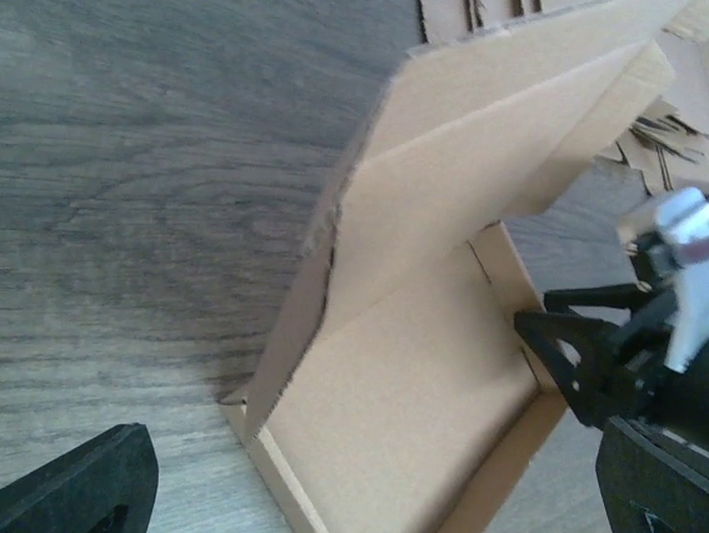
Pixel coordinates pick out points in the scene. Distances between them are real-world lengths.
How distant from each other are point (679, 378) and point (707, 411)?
0.02m

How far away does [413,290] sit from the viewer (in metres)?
0.30

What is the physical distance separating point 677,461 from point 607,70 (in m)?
0.15

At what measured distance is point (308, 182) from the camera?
27.5cm

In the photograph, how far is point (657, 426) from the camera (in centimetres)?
25.0

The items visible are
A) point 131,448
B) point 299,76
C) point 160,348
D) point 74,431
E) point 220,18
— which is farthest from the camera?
point 299,76

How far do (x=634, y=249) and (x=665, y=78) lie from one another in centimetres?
7.7

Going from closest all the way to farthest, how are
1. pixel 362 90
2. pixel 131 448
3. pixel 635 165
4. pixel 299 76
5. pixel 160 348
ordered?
1. pixel 131 448
2. pixel 160 348
3. pixel 299 76
4. pixel 362 90
5. pixel 635 165

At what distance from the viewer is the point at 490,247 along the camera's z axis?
13.01 inches

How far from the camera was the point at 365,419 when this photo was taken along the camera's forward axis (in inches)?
10.39

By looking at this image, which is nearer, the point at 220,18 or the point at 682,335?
the point at 682,335

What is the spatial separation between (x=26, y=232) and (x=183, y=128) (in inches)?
3.29

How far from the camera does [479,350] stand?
32.2cm

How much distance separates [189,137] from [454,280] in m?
0.18

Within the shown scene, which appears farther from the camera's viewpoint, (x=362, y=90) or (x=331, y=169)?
(x=362, y=90)

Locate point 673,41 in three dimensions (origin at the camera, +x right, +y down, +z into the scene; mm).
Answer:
(399, -281, 595)

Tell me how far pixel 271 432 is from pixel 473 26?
33.2cm

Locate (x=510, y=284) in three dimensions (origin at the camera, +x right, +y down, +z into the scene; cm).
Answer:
(10.8, 1.3, 33.4)

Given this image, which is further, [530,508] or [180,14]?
[530,508]

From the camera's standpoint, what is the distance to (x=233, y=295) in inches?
9.36

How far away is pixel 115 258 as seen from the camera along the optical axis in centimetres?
21.3

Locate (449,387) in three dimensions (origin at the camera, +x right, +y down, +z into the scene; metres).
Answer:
(0.059, 0.075, 0.301)

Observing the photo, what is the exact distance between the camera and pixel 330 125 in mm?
292
